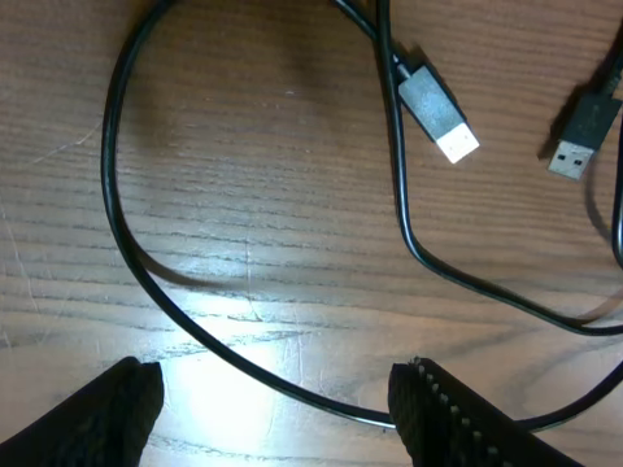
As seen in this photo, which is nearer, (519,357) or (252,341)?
(252,341)

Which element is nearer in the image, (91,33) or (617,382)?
(91,33)

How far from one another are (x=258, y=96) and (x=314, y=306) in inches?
3.48

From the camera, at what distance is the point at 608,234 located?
0.207 metres

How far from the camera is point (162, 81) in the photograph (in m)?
0.137

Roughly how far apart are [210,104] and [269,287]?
2.95 inches

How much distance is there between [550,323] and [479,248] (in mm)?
60

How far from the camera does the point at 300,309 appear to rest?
180mm

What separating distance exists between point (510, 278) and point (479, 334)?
0.101ft

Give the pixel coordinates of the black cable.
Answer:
(249,367)

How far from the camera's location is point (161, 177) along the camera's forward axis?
14.7 centimetres

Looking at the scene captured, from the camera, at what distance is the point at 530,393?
0.232 meters

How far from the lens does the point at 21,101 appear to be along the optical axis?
0.419ft

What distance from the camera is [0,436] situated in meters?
0.165

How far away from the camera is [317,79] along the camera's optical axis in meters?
0.150

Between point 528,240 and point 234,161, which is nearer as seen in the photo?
point 234,161

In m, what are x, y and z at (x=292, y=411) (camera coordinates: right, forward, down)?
(-0.009, 0.198, 0.084)

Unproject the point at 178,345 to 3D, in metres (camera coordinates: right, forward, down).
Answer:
(-0.056, 0.171, 0.047)
